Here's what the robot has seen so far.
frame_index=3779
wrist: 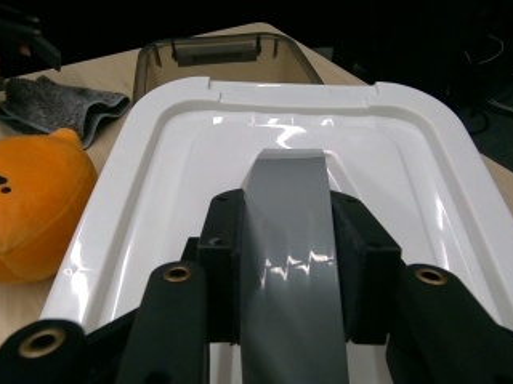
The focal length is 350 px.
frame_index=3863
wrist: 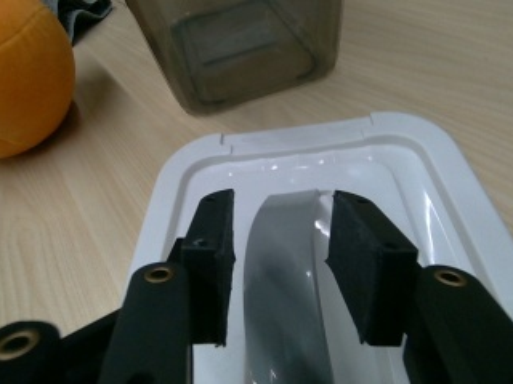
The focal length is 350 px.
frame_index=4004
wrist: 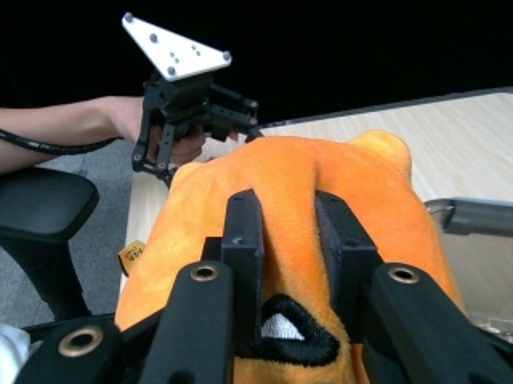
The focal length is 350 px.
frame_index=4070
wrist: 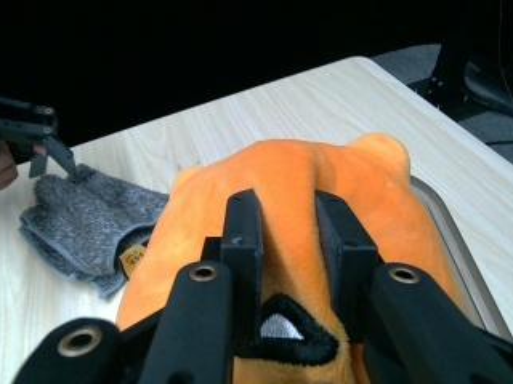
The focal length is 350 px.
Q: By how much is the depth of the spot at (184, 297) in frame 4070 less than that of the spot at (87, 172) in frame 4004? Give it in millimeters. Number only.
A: 1454
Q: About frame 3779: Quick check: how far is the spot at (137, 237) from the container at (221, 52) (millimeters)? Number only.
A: 316
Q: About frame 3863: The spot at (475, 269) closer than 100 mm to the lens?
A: No
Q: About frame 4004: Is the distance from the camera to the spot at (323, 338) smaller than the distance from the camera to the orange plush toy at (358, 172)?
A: Yes
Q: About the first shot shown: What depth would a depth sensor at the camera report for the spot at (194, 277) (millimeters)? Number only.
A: 65
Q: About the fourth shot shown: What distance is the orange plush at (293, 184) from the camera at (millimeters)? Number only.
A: 93
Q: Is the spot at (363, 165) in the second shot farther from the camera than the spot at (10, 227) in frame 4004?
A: No
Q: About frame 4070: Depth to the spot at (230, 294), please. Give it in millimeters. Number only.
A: 60
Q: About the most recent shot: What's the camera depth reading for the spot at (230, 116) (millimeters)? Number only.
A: 496
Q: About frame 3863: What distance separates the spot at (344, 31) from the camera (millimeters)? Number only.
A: 307
